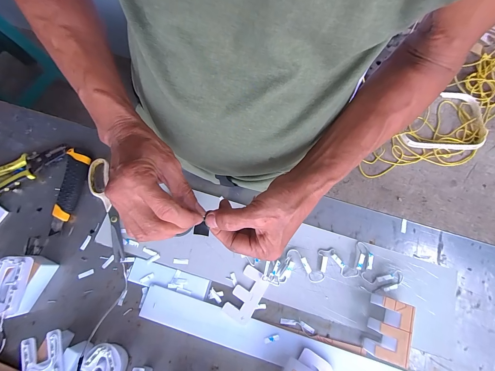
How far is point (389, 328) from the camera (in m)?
0.356
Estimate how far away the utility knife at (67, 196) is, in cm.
45.7
